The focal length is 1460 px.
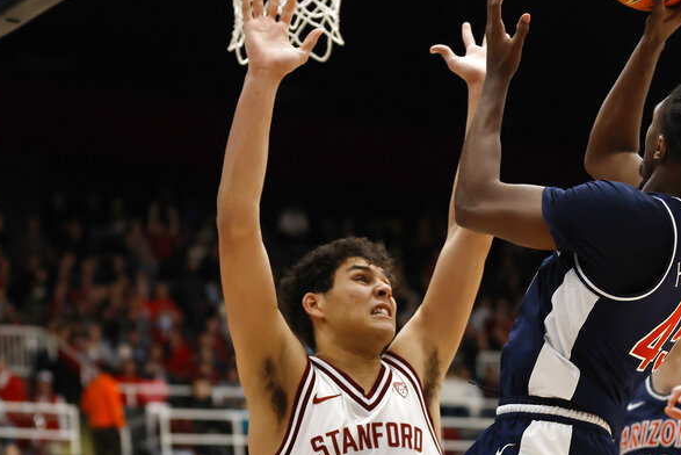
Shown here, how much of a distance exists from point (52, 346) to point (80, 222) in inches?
127

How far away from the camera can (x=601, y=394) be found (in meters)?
3.64

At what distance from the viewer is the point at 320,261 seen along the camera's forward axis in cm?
458

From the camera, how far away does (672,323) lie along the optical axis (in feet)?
12.2

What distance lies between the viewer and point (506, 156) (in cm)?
2146

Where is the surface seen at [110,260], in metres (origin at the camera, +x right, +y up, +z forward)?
(-2.77, -0.40, 17.81)

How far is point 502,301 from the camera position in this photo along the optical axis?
19980 millimetres

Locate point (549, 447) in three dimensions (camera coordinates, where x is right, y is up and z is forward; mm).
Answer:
(509, -537, 3545)

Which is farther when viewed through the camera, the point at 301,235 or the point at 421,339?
the point at 301,235

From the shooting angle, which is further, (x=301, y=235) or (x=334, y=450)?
(x=301, y=235)

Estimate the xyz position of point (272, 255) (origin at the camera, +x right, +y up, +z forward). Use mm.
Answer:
(-885, -369, 19030)

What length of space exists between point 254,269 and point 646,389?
2.23 metres

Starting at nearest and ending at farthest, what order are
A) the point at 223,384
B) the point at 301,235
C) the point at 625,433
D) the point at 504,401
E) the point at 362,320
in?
the point at 504,401 → the point at 362,320 → the point at 625,433 → the point at 223,384 → the point at 301,235

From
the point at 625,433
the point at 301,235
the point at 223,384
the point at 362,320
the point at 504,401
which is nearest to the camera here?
the point at 504,401

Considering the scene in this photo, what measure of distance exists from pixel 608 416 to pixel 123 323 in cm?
1382

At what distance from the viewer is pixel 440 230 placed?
2169cm

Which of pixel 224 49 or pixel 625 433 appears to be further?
pixel 224 49

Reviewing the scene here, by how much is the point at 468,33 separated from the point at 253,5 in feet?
2.33

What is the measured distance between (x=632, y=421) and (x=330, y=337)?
1.79 meters

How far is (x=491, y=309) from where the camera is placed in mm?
19752

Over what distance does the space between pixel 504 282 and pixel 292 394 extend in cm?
1672

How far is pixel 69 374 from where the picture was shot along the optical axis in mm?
15457

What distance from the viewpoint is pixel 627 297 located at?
3.57 metres
